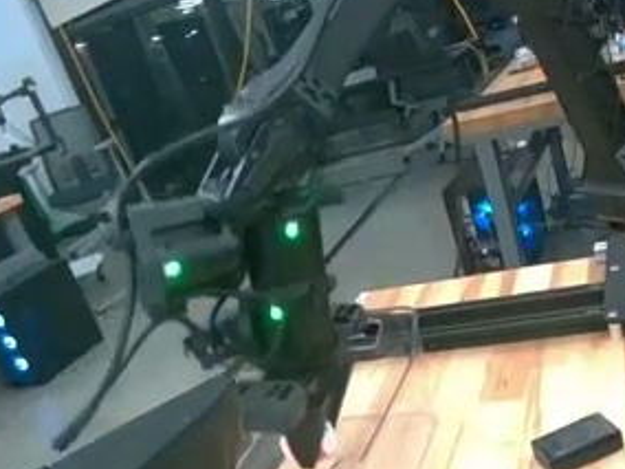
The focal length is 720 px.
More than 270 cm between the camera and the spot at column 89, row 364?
yes

